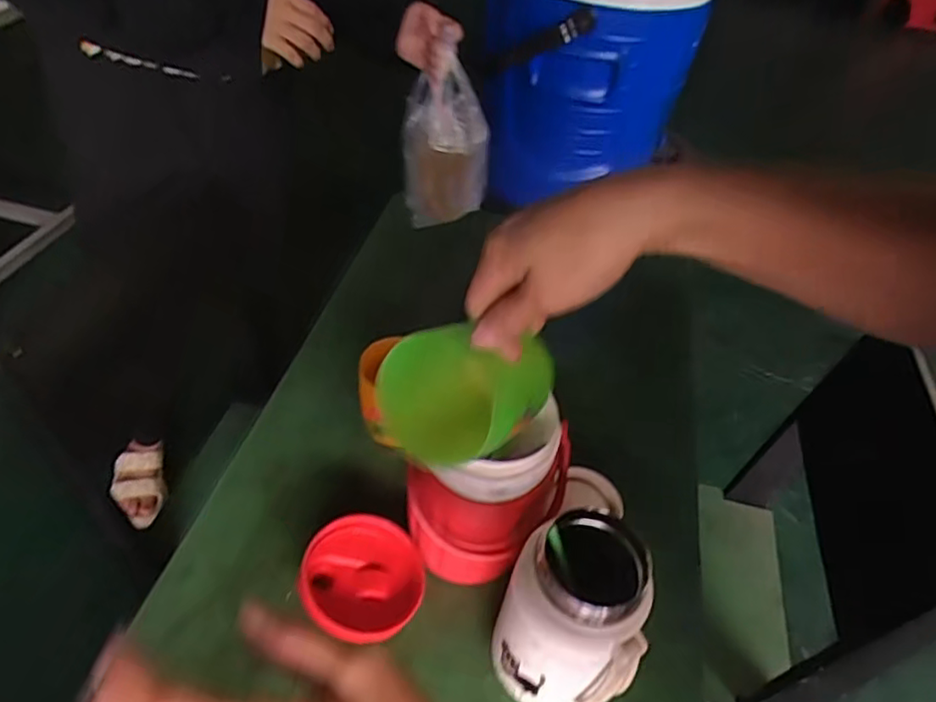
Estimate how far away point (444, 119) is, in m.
0.809
